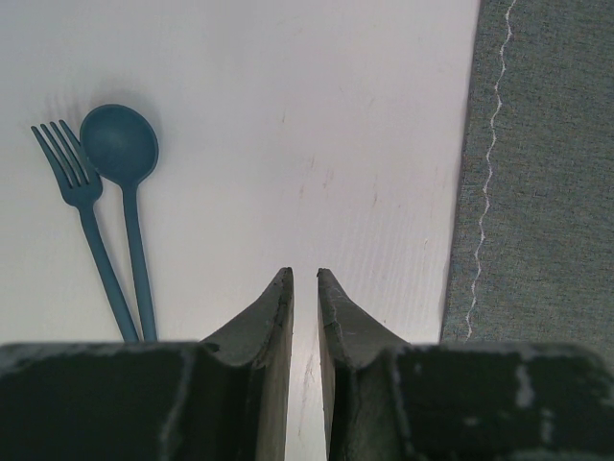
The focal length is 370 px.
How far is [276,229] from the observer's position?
24.1 centimetres

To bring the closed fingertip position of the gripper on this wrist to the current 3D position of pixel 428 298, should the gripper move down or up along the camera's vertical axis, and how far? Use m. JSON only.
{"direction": "down", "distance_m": 0.028}

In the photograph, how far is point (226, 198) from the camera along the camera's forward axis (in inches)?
9.24

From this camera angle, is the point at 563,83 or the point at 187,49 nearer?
the point at 187,49

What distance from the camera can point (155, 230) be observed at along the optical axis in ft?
0.758

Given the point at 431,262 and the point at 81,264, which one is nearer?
the point at 81,264

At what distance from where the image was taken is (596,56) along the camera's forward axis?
256mm

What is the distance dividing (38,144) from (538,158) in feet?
1.057

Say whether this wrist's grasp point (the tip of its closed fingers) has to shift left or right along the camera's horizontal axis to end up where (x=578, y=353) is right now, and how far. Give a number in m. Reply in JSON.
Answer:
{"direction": "right", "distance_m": 0.027}

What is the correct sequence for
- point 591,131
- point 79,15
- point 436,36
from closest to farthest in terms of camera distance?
point 79,15, point 436,36, point 591,131

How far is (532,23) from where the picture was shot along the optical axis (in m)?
0.248

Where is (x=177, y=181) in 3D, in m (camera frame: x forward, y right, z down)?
(0.230, -0.081, -0.030)

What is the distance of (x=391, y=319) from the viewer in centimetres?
25.7

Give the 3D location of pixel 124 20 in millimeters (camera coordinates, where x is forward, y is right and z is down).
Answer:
(216, -109, -123)

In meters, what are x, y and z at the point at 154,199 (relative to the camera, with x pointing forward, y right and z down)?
(0.229, -0.095, -0.020)

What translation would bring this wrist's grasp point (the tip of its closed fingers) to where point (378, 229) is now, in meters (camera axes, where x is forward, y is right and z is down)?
(0.100, 0.048, -0.020)

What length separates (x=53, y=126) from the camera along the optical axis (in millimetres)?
203

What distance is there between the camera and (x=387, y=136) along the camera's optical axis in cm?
24.4

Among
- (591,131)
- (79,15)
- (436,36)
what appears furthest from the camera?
(591,131)

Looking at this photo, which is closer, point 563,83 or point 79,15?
point 79,15

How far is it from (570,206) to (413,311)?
0.450 ft

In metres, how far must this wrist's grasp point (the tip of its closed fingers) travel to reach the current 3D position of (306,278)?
0.098

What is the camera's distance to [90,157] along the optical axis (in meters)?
0.210

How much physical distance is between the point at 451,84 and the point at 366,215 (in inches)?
4.06

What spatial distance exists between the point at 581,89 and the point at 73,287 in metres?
0.362

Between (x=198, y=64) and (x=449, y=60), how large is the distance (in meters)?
0.161

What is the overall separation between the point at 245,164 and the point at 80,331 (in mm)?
147
